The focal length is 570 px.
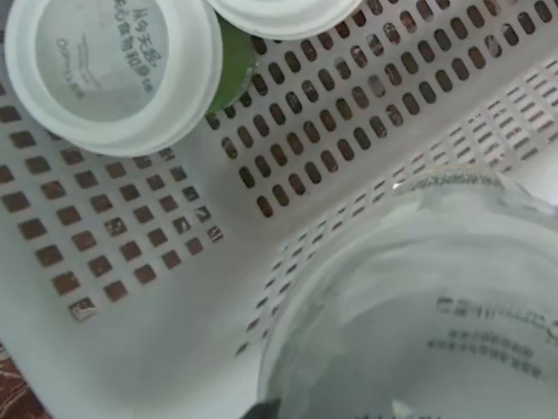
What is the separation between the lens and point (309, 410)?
0.105 meters

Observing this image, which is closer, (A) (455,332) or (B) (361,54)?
(A) (455,332)

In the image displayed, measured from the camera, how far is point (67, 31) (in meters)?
0.234

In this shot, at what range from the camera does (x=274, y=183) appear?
29.3 centimetres

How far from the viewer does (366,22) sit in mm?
265

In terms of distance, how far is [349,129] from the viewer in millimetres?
276

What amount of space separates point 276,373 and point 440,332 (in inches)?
1.11

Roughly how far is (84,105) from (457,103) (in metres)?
0.151

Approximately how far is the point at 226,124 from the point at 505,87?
136 millimetres

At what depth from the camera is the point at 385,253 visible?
9.6 centimetres

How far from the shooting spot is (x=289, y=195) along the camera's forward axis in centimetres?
29.1

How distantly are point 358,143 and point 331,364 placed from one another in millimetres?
184

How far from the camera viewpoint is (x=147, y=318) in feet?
0.803

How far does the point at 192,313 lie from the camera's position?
0.253m

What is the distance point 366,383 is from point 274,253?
0.182 m

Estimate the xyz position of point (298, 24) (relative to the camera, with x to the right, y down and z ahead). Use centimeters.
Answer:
(0.7, -6.1, 20.3)

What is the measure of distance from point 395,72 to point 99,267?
0.142 m

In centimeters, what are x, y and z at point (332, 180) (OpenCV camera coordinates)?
(2.7, -1.3, 28.3)

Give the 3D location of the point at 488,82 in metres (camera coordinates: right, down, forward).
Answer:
(0.097, -0.054, 0.250)
